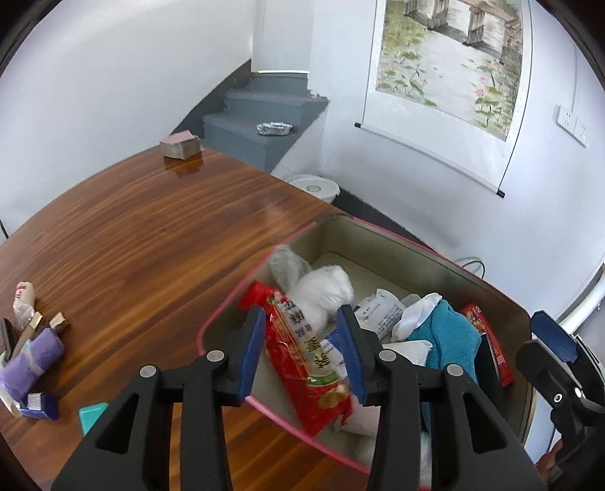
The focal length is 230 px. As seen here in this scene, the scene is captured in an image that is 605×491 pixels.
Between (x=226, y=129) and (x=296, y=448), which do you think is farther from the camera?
(x=226, y=129)

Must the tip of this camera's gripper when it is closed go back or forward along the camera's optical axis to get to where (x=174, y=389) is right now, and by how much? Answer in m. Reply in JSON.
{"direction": "back", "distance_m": 0.070}

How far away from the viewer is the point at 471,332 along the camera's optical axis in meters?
0.12

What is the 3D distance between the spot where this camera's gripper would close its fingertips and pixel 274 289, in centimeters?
4.3

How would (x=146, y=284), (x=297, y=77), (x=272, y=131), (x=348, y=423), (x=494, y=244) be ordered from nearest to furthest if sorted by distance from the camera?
(x=348, y=423) < (x=146, y=284) < (x=494, y=244) < (x=272, y=131) < (x=297, y=77)

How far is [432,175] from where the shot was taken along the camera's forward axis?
35.98 inches

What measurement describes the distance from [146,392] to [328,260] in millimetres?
217

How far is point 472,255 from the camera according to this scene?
2.971ft

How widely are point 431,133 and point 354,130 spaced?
17.53 inches

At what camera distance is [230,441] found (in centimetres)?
12.2

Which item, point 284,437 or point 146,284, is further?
point 146,284

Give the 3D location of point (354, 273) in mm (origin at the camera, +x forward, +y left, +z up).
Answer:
(240, -59, -22)

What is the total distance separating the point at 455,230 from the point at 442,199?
0.16 meters

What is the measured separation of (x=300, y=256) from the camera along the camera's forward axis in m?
0.21

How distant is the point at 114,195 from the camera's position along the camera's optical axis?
35.3cm

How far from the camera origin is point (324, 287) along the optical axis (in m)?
0.18

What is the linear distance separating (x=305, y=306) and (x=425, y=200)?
3.561 ft

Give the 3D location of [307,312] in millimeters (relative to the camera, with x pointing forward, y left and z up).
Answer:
(171, -7, -45)

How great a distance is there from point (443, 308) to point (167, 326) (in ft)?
0.79

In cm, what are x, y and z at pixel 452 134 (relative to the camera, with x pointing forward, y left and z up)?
(73.4, -65.9, 50.5)

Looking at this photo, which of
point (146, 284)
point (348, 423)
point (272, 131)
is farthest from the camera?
point (272, 131)

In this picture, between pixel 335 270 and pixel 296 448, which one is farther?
pixel 335 270

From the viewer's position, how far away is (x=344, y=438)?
0.412ft

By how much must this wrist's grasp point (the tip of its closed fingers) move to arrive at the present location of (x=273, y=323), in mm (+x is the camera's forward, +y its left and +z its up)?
(13, 16, -11)

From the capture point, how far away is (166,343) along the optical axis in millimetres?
174

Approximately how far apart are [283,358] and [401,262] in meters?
0.15

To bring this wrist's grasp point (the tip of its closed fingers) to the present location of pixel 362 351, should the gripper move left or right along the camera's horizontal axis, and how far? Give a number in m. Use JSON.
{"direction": "right", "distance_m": 0.024}
